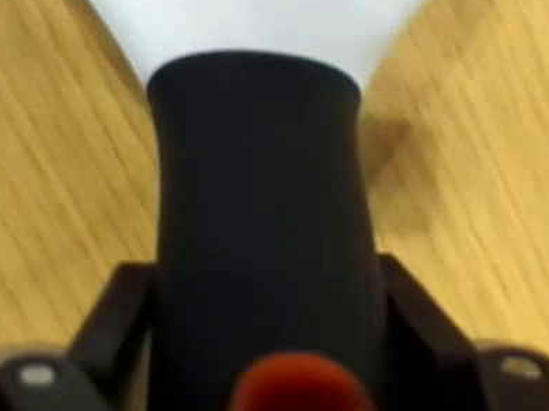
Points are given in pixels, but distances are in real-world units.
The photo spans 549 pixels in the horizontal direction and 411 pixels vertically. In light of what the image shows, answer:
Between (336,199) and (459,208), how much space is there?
16.4cm

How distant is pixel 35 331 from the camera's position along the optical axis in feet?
0.953

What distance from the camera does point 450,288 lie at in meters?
0.319

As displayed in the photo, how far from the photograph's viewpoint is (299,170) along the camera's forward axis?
0.157 metres

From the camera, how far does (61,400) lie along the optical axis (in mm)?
115

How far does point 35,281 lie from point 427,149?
11.8 centimetres

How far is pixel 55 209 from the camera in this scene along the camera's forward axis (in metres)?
0.286

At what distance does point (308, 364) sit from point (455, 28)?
192 millimetres

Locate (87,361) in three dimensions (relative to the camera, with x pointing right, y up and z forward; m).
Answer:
(-0.023, -0.020, 0.128)

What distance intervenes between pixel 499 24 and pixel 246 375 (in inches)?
7.95

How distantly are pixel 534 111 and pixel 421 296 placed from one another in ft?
0.575

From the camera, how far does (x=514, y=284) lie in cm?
32.3

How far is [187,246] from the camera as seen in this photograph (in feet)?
0.494

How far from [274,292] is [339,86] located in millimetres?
44

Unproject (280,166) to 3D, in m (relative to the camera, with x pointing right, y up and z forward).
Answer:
(0.000, 0.006, 0.157)

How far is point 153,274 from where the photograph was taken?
0.506 ft

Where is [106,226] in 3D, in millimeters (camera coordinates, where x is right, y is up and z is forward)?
(-48, -6, 290)

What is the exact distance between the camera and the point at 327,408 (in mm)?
134
